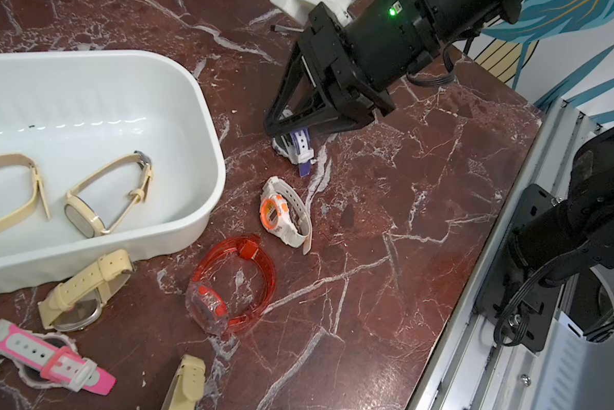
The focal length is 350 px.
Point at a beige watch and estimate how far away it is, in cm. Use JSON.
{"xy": [85, 295], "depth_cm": 23.3}
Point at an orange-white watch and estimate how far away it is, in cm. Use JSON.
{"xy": [282, 213], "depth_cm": 30.3}
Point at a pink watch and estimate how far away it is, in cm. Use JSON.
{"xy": [48, 361], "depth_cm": 20.8}
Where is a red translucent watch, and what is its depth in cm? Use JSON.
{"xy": [237, 280], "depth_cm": 29.9}
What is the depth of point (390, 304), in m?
0.323
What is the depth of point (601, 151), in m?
0.289
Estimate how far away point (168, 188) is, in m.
0.316
